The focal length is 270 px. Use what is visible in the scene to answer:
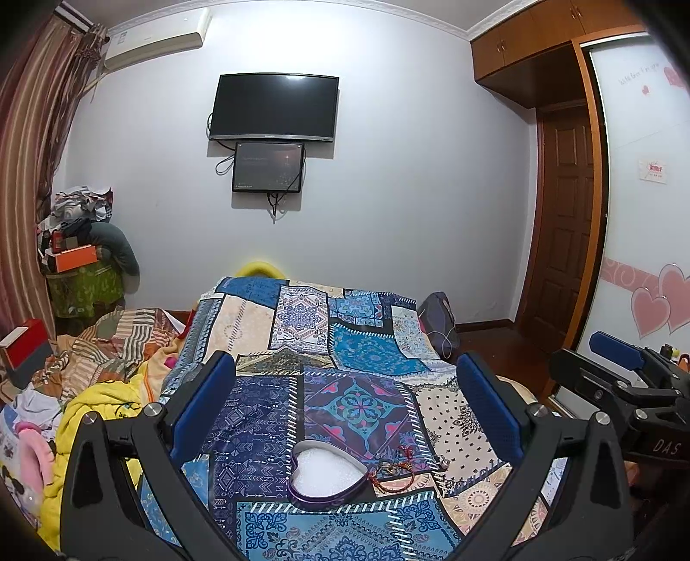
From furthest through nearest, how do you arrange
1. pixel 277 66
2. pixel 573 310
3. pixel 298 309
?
pixel 573 310 → pixel 277 66 → pixel 298 309

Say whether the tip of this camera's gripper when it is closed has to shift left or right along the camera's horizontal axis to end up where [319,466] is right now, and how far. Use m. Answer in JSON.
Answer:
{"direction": "left", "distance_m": 0.033}

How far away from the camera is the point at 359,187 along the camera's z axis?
154.5 centimetres

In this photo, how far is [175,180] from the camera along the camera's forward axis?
129.2cm

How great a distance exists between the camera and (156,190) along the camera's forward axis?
127.5cm

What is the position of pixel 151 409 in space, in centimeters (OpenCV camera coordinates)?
(-6.4, 4.3, 6.2)

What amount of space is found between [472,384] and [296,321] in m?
0.752

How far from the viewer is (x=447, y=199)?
1.676m

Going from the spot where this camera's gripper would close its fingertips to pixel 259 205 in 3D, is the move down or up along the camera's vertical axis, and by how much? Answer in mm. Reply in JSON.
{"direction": "up", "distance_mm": 462}

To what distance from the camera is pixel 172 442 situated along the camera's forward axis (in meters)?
0.057

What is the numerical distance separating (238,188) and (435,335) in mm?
1455

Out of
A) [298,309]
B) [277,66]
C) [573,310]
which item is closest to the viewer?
[298,309]

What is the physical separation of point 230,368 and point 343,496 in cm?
24.6

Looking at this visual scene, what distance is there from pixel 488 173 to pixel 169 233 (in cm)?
225.3

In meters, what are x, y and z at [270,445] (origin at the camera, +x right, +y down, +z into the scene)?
(-0.107, 0.234, 0.308)

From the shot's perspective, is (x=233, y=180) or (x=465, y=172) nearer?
(x=233, y=180)

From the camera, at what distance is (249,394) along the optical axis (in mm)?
389

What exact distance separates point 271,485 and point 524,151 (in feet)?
8.361

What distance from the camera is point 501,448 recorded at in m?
0.064

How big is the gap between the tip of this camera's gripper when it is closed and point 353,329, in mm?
721

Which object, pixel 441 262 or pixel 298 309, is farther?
pixel 441 262

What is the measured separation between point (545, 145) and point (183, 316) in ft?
8.912

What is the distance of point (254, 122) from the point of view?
124.8 cm

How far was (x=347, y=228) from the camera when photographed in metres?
1.601

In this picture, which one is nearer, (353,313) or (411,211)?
(353,313)

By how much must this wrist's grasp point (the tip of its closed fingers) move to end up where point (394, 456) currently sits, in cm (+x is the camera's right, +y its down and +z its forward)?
(7.2, 23.2, 19.7)

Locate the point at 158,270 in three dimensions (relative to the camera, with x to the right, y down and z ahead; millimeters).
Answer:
(-1216, -47, 1410)
